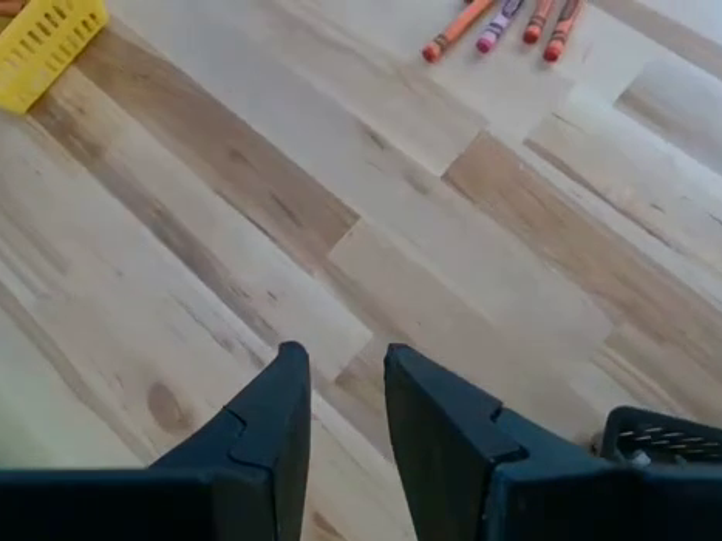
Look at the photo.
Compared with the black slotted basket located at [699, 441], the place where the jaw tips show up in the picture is higher.
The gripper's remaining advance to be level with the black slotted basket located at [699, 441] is 0.063 m.
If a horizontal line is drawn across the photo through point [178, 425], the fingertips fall above it.
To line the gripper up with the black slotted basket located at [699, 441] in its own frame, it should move 0.142 m to the right and 0.072 m down.
